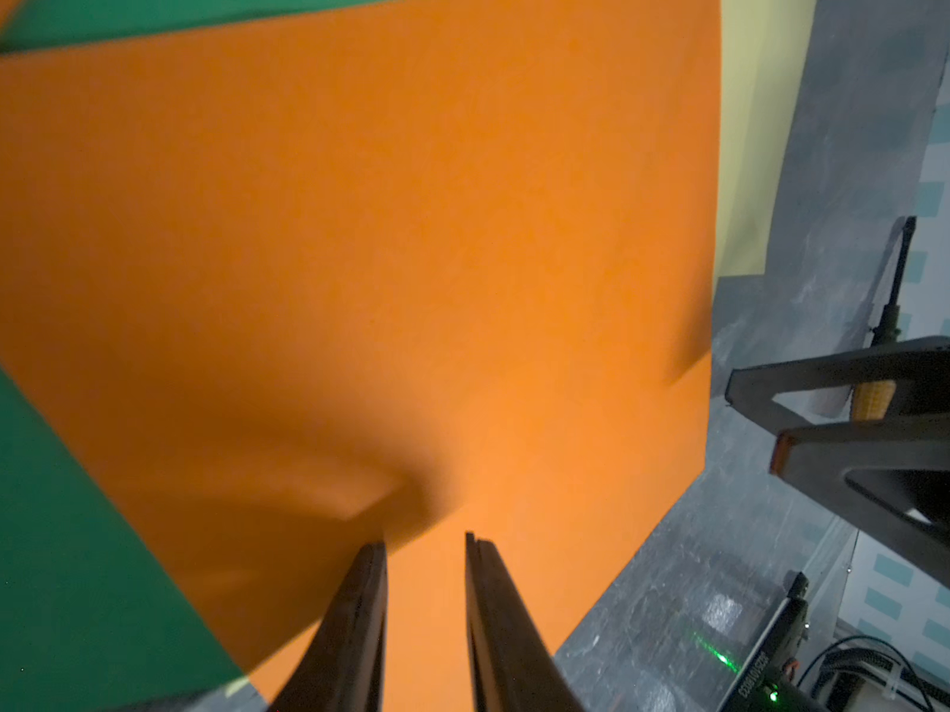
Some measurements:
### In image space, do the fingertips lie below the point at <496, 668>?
No.

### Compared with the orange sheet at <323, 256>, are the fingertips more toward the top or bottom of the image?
Bottom.

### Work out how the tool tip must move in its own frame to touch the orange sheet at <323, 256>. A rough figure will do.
Left: 0.02 m, then up: 0.07 m, then forward: 0.01 m.

